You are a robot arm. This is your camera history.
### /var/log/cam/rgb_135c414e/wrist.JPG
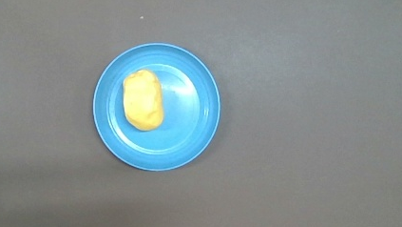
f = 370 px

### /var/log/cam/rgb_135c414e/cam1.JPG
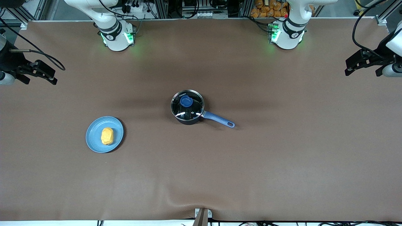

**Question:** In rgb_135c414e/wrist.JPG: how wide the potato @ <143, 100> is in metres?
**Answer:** 0.058 m

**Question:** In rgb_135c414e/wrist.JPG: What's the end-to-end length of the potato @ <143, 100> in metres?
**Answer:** 0.089 m

